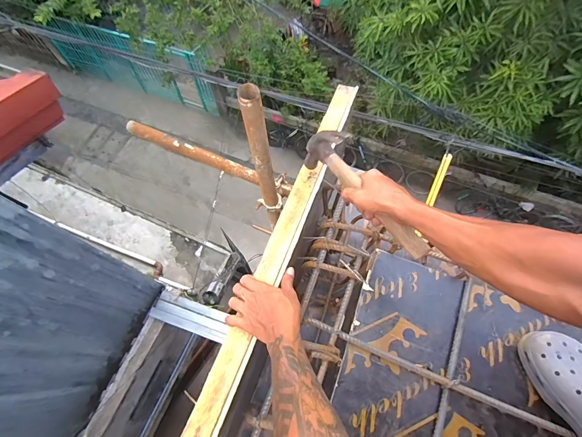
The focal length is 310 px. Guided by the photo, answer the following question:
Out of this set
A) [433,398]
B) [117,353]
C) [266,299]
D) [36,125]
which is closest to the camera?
[266,299]

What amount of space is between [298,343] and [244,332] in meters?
0.132

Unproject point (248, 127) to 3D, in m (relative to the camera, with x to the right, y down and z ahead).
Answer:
(-0.095, -0.202, 0.682)

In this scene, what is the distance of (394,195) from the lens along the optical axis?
469mm

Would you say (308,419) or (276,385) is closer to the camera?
(308,419)

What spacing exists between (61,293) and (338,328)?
1705 millimetres

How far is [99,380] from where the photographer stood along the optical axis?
220.9 cm

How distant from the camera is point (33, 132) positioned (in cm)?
119.9

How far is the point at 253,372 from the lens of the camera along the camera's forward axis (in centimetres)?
61.3

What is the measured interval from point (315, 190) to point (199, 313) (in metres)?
2.228

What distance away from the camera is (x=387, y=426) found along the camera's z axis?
531mm

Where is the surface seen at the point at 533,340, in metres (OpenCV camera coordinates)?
(0.428, 0.215, 0.544)

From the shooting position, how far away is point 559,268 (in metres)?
0.295

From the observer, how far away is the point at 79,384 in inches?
81.14

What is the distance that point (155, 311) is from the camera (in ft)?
8.280

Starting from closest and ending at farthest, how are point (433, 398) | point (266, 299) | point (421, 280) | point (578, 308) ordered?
point (578, 308) → point (266, 299) → point (433, 398) → point (421, 280)

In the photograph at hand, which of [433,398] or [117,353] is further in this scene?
[117,353]

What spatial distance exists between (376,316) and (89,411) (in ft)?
8.422

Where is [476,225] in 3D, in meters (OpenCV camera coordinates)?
(0.225, 0.008, 0.374)

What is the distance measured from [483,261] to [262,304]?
30.9 centimetres

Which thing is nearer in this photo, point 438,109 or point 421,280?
point 421,280

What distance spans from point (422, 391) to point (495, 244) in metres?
0.345

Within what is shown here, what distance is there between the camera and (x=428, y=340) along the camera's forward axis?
582 millimetres
